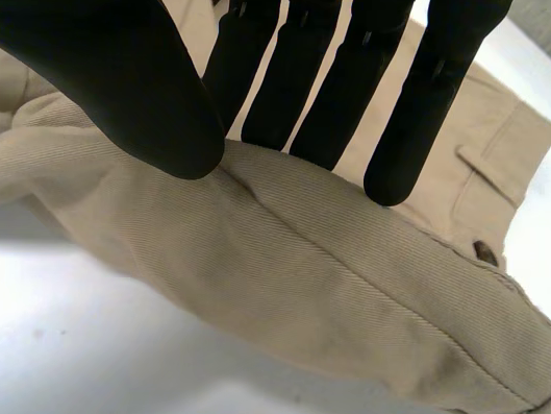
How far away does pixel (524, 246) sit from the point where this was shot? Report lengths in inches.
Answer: 12.4 in
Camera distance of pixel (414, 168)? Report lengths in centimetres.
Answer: 12.5 cm
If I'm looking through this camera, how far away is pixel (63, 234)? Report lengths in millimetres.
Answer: 183 mm
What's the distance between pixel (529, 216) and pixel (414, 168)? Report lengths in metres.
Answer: 0.271 m
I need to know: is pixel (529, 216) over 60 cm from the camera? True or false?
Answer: false
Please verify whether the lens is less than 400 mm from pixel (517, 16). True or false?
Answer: false
